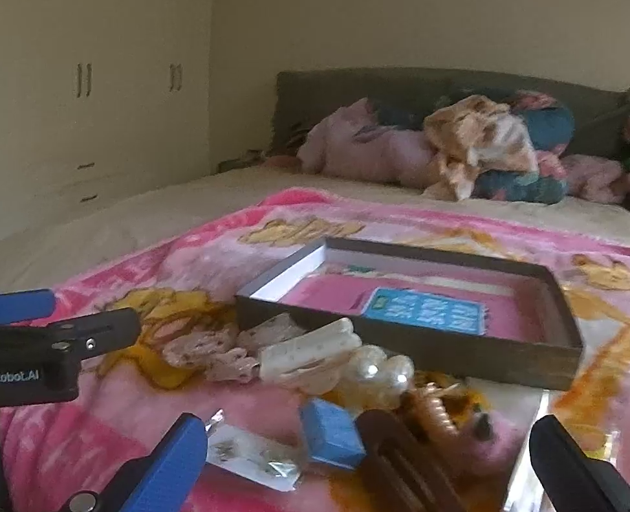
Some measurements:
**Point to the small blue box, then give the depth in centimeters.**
[334, 437], 20.1 centimetres

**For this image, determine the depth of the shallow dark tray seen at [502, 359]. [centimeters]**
26.7

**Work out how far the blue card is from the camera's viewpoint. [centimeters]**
39.0

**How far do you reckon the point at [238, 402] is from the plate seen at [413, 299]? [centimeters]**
Not found

